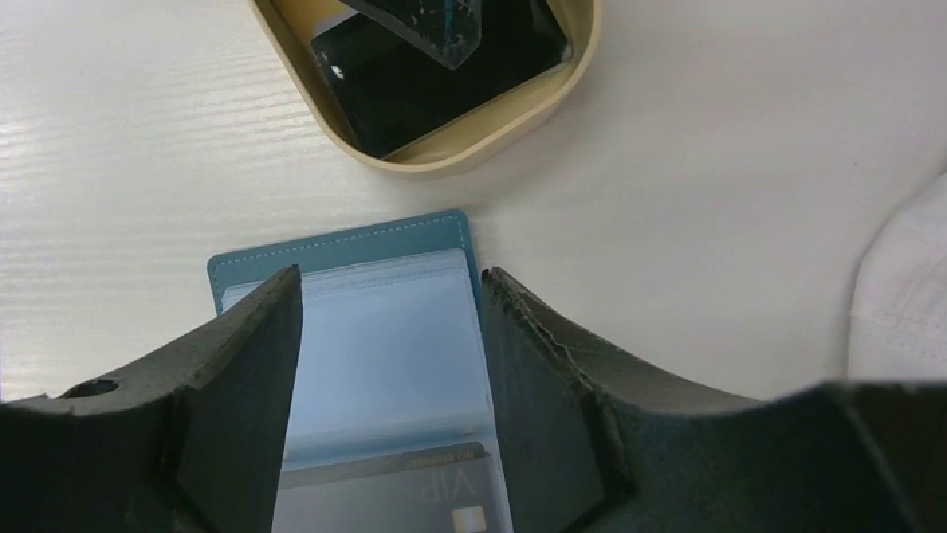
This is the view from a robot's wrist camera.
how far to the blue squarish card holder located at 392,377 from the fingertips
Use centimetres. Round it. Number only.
8

